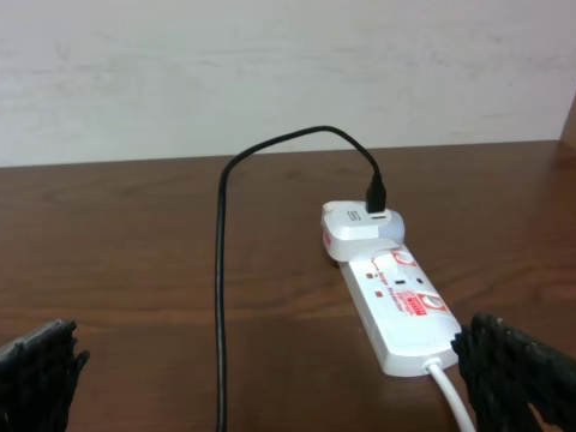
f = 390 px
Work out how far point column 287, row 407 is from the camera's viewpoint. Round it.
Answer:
Around 26 centimetres.
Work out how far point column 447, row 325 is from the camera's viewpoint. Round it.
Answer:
Around 30 centimetres.
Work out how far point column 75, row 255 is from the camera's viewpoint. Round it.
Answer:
Around 41 centimetres.
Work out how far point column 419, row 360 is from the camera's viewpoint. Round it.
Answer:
Around 28 centimetres.
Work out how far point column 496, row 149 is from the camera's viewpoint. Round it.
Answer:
Around 65 centimetres.
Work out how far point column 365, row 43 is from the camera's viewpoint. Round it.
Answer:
Around 57 centimetres.
